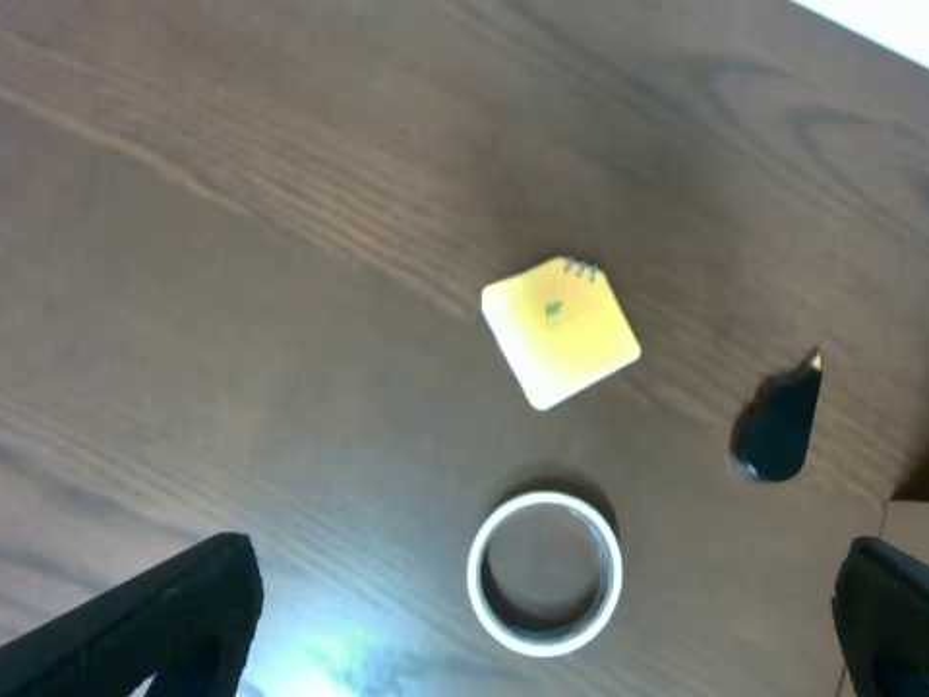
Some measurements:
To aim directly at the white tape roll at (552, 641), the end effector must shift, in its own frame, down.
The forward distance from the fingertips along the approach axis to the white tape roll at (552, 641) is 7 in.
